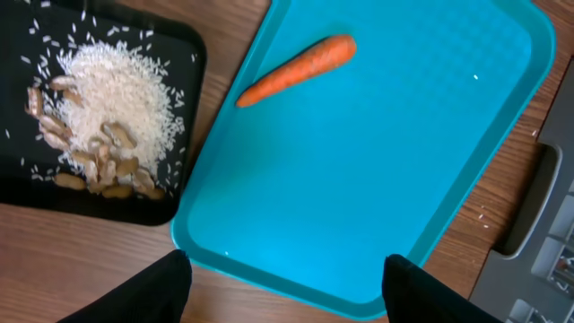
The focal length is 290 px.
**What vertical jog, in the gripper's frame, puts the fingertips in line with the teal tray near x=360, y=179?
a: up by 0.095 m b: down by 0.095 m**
b

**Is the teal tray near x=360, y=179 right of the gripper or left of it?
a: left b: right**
b

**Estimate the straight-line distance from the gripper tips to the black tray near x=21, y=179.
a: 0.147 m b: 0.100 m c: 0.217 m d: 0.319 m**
d

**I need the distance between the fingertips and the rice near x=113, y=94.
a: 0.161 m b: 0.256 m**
b

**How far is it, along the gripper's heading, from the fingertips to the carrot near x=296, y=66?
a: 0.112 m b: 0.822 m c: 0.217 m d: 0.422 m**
c

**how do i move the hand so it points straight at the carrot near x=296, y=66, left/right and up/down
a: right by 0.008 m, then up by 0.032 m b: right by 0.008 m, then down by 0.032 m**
a

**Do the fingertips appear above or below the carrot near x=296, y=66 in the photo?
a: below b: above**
a

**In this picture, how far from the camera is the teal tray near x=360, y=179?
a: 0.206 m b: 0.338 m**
b

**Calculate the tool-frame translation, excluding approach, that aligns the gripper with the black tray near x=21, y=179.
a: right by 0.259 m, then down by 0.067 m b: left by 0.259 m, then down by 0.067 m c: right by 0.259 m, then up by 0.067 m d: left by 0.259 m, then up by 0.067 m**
b

